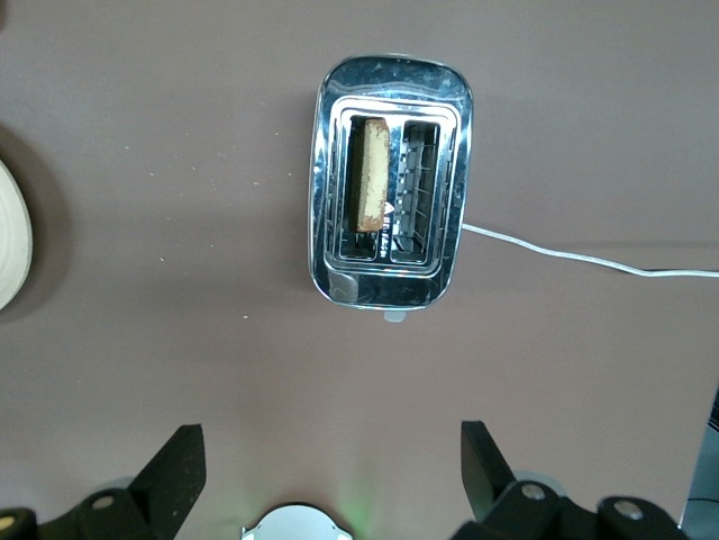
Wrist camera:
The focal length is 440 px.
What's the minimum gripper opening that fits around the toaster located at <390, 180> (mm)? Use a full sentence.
The real width of the toaster located at <390, 180> is roughly 154mm.

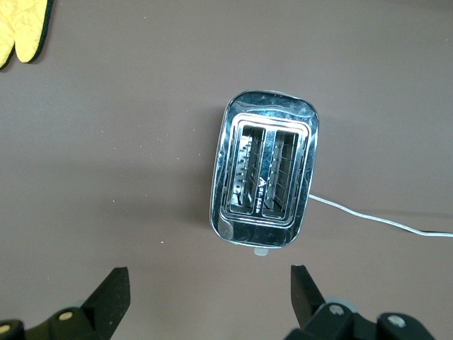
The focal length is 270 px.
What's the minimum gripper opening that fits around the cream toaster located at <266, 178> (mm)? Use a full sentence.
The real width of the cream toaster located at <266, 178> is roughly 151mm.

